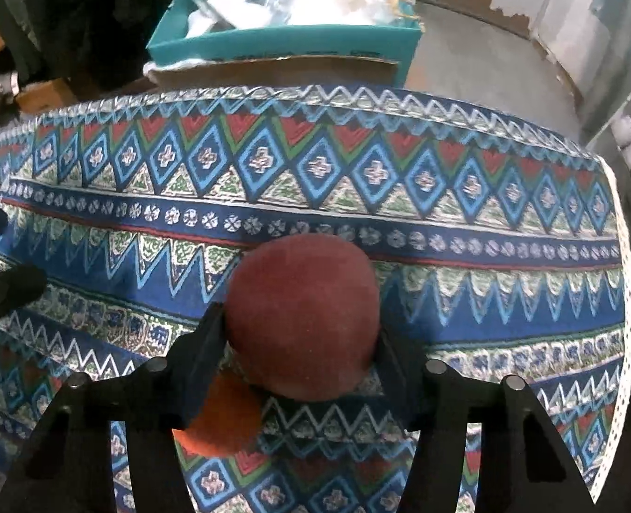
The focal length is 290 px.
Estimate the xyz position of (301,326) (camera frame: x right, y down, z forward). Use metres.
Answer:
(-0.004, 0.022, 0.088)

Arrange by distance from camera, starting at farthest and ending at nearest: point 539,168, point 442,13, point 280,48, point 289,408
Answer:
point 442,13, point 280,48, point 539,168, point 289,408

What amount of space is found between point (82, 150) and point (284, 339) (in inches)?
9.02

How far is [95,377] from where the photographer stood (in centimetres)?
13.8

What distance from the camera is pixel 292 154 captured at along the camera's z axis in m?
0.172

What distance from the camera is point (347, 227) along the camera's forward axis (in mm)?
171

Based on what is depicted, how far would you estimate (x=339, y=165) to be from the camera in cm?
17.5

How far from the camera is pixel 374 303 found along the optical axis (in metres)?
0.097

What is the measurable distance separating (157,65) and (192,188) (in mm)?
264

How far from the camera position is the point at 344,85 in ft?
0.573

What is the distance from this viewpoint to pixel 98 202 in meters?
0.168

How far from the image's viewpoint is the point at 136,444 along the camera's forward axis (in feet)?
0.145

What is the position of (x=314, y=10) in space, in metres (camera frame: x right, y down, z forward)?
(0.005, -0.310, 0.266)

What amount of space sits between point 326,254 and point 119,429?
0.175 m

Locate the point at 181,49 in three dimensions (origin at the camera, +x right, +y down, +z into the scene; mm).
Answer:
(-161, -251, 255)

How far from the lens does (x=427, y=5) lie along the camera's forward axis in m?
0.896

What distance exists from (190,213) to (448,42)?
3.848 ft

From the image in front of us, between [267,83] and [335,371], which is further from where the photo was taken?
[267,83]

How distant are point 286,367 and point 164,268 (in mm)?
115

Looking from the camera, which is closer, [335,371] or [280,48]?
[335,371]

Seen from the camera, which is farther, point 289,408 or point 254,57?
point 254,57

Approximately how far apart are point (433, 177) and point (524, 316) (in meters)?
0.115

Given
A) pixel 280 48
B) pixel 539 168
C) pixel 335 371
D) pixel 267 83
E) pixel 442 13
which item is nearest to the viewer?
pixel 335 371
